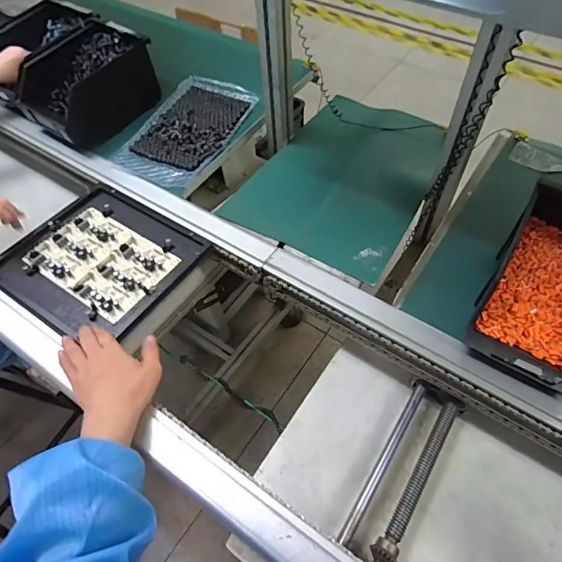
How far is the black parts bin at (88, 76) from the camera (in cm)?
75.2
